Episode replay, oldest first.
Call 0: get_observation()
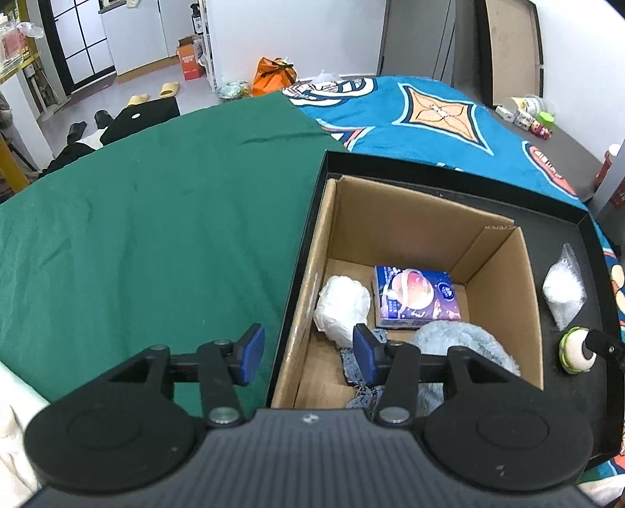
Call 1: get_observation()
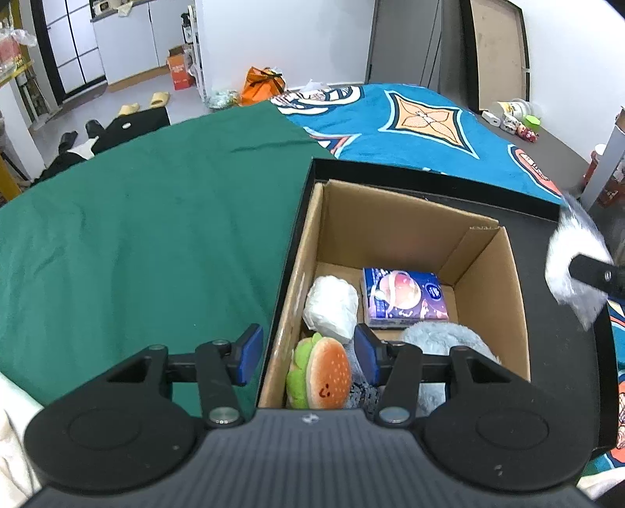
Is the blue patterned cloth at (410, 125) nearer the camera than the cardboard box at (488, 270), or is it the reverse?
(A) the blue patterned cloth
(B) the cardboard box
B
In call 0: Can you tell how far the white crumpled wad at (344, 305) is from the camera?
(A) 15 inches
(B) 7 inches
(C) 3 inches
B
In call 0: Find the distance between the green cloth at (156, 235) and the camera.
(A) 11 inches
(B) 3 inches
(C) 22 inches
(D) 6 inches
A
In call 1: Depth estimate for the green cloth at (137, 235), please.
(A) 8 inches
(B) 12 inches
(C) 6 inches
B
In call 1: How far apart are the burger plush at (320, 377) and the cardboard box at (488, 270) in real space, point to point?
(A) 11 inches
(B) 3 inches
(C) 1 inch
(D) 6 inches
D
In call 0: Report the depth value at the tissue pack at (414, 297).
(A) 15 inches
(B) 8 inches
B
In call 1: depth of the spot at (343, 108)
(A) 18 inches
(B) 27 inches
A
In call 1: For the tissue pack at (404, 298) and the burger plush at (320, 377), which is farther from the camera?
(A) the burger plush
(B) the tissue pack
B
